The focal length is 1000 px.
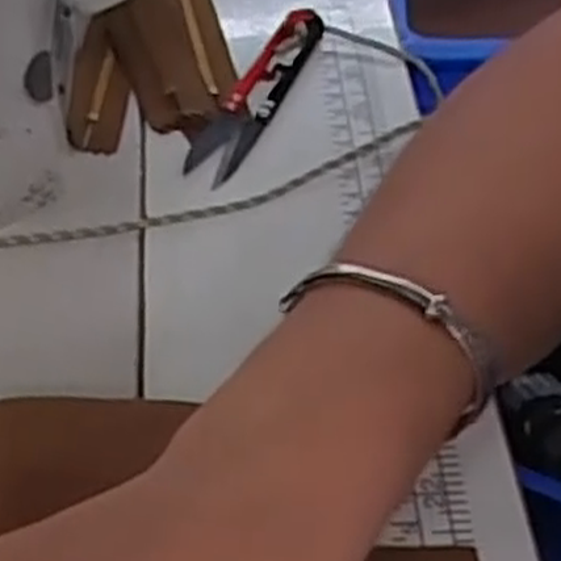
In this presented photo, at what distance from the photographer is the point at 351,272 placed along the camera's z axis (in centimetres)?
27.6

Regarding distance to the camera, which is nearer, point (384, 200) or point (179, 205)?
point (384, 200)

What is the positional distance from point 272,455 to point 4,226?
0.588 ft

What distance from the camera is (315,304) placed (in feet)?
0.89

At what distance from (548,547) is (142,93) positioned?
51.3 cm

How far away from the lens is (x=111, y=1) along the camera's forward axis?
356mm

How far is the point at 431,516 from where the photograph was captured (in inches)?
11.51

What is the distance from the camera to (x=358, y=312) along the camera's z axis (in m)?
0.27

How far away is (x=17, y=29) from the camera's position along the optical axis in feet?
1.07

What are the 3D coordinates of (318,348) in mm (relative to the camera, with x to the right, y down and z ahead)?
(9, 17, 254)

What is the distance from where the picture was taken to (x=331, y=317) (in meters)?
0.27

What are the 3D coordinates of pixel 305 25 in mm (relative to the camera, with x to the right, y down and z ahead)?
(10, -108, 438)

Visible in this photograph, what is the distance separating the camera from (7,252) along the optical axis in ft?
1.18

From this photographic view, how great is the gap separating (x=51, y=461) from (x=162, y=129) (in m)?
0.17

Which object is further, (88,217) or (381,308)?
(88,217)

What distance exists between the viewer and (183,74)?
1.399 ft

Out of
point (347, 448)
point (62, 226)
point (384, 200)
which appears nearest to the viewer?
point (347, 448)

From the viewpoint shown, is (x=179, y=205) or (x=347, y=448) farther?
(x=179, y=205)

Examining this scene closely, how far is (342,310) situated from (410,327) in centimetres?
1.8

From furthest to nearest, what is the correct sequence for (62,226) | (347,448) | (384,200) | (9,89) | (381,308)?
(62,226), (9,89), (384,200), (381,308), (347,448)

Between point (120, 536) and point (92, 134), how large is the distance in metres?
0.23

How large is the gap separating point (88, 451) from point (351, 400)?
9.2 centimetres

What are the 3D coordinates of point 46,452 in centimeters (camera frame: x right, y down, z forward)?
(-7.0, 5.1, 29.0)
